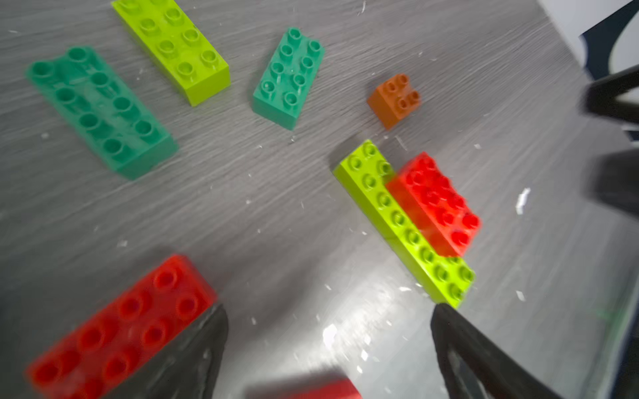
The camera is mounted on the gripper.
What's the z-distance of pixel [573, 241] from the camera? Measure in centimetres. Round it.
roughly 25 centimetres
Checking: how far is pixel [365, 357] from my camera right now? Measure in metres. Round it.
roughly 0.15 metres
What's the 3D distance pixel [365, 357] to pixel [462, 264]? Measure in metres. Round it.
roughly 0.09 metres
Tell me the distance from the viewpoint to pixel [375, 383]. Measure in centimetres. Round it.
roughly 15 centimetres
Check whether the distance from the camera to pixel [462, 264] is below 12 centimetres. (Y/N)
N
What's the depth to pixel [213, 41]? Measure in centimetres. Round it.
roughly 17 centimetres
